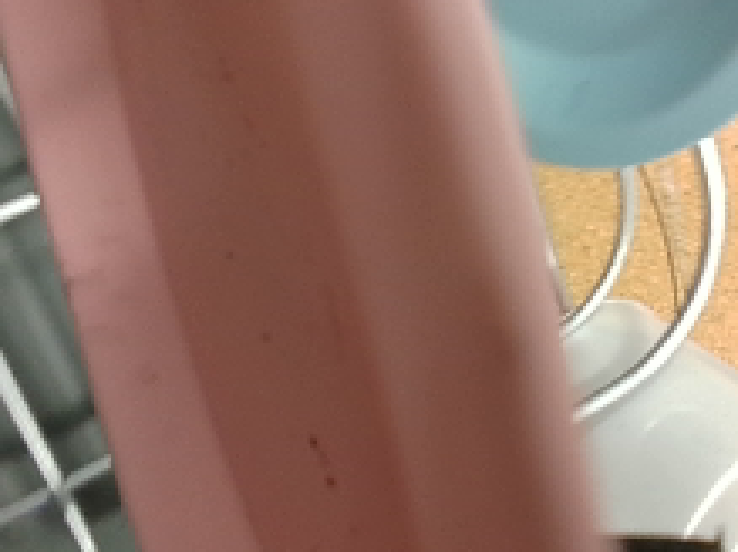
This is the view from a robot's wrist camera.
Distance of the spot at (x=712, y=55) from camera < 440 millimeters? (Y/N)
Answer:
Y
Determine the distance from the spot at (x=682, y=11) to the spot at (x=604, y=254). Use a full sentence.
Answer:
Taking depth into account, the spot at (x=682, y=11) and the spot at (x=604, y=254) are 201 millimeters apart.
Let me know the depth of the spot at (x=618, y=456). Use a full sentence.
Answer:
Looking through the camera, the spot at (x=618, y=456) is about 267 millimeters away.
